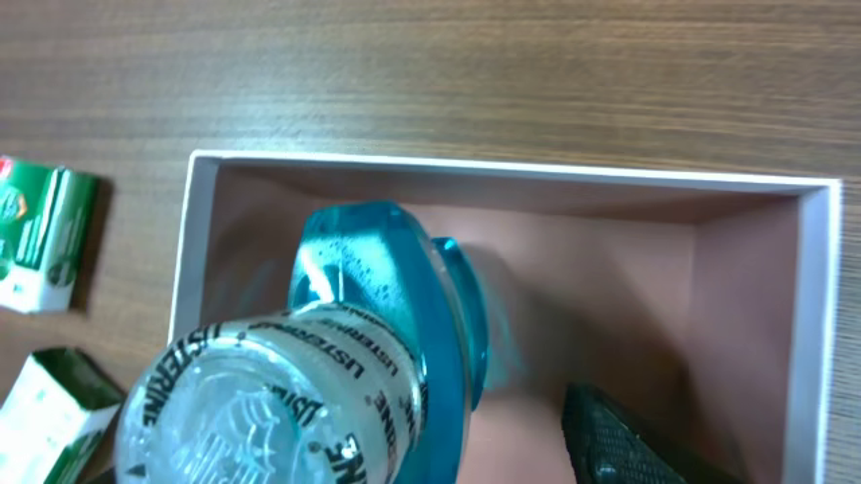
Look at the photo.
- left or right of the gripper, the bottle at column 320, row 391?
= left
